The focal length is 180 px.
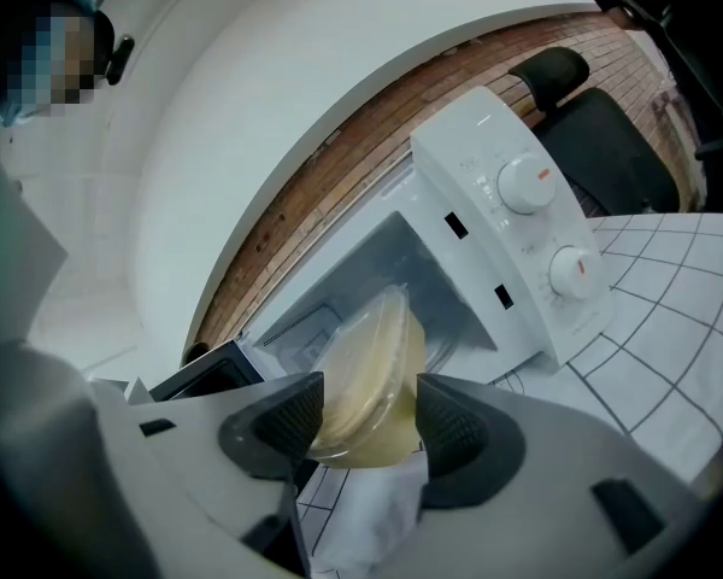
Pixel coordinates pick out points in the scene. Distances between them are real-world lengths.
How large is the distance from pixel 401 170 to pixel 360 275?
0.340 m

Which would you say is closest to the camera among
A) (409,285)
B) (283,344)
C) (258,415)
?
(258,415)

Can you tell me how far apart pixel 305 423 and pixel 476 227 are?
0.174 m

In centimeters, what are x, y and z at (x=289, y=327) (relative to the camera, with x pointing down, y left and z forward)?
(7.4, 14.0, 34.0)

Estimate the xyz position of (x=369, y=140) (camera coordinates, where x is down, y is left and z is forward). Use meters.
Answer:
(-0.520, -0.025, 0.530)

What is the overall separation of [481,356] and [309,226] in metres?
0.684

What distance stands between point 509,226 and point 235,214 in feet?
2.652

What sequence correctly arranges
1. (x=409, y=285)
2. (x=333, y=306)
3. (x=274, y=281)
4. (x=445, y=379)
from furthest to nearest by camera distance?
(x=274, y=281), (x=333, y=306), (x=409, y=285), (x=445, y=379)

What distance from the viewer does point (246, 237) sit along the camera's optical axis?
2.346 ft

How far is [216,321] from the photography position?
102.6 cm

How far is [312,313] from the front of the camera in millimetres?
421

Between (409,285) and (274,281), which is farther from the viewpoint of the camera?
(274,281)

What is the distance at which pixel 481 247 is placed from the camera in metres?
0.139

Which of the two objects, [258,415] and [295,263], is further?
[295,263]

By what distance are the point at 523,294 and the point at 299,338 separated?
373mm

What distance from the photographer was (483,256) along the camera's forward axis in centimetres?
14.0

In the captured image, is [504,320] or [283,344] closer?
[504,320]

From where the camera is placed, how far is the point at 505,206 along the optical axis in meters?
0.100

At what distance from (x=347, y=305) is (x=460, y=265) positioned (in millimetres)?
385

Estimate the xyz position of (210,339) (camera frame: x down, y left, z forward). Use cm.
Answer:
(37.8, 113.7, 112.1)

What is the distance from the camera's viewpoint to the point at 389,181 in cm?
14.8

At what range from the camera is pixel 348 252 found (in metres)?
0.177

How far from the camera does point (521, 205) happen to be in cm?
9.1
